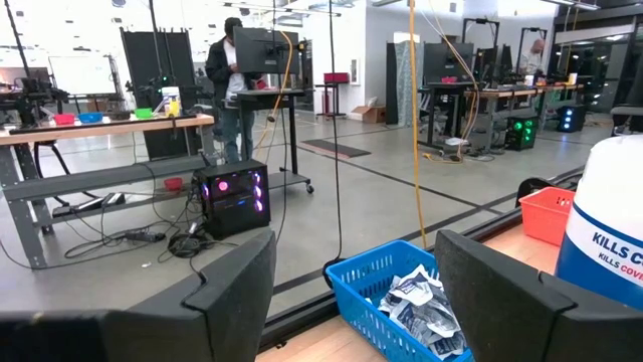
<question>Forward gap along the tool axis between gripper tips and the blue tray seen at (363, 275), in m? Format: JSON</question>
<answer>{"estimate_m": 0.204}</answer>
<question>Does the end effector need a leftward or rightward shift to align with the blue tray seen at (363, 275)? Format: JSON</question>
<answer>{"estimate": "right"}</answer>
